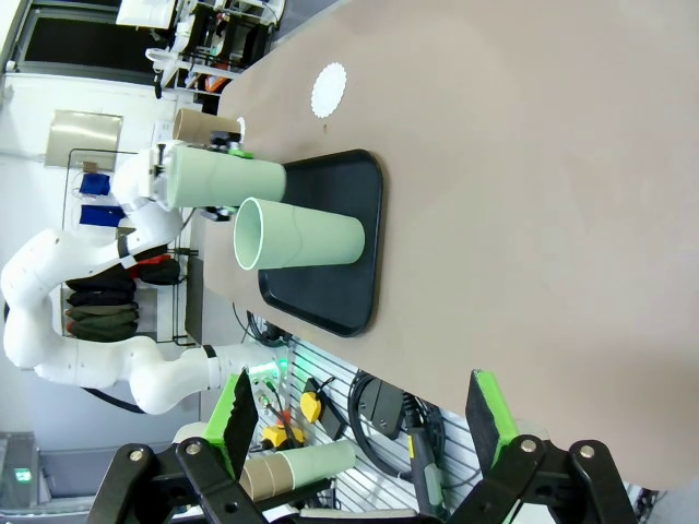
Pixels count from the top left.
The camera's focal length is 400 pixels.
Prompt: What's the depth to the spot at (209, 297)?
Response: about 3.68 metres

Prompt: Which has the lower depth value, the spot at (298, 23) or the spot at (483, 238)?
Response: the spot at (483, 238)

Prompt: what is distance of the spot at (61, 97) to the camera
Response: about 3.06 metres

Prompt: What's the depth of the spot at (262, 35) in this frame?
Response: about 2.79 metres

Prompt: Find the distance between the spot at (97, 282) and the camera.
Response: about 3.38 metres

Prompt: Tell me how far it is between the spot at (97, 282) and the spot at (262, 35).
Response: about 2.79 metres

